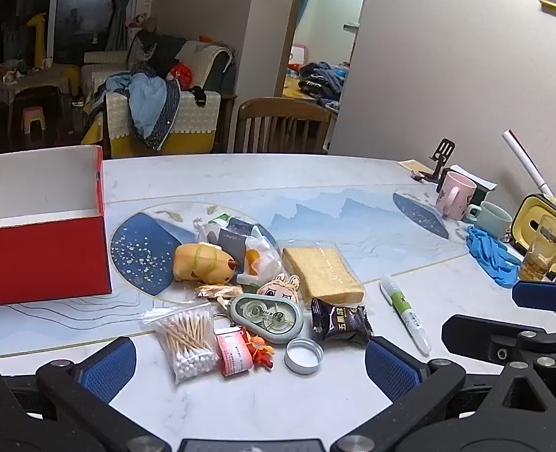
Operator: The red box near (2, 261) from the spot at pixel (351, 3), distance? Reply in plain English.
Robot: Looks like 372.9 centimetres.
Operator: The table near (303, 185) from the glue pen near (406, 314), distance? Reply in plain English.
Robot: Looks like 39.2 centimetres.
Operator: The spot at pixel (169, 229) from the spot at pixel (135, 83), distance? Reply in plain English.
Robot: Looks like 162.5 centimetres.
Operator: The spot at pixel (296, 323) from the spot at pixel (346, 112), distance? Reply in plain English.
Robot: Looks like 121.1 centimetres.
Operator: The spot at pixel (413, 308) from the spot at pixel (100, 238), distance? Reply in plain English.
Robot: Looks like 41.3 centimetres.
